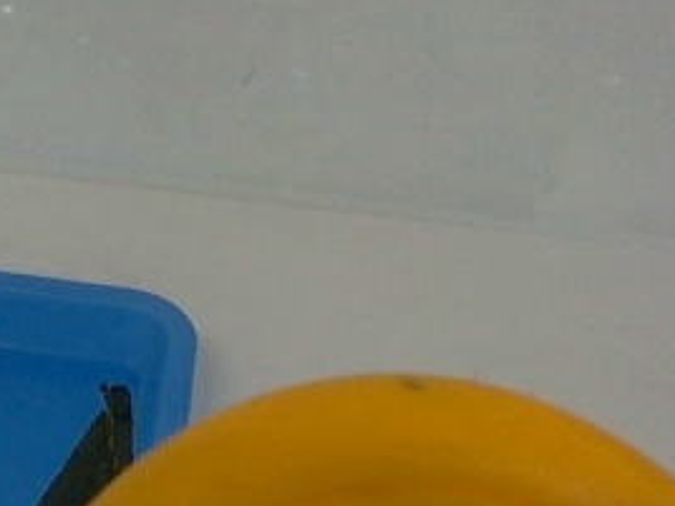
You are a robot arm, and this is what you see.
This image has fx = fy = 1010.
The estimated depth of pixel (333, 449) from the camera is 0.076 m.
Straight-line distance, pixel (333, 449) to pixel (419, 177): 0.595 m.
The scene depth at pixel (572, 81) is 0.657 m.
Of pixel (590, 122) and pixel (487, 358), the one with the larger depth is pixel (590, 122).
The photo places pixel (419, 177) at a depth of 0.666 m.
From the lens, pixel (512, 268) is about 0.625 m away.
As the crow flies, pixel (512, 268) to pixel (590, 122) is 0.115 m.
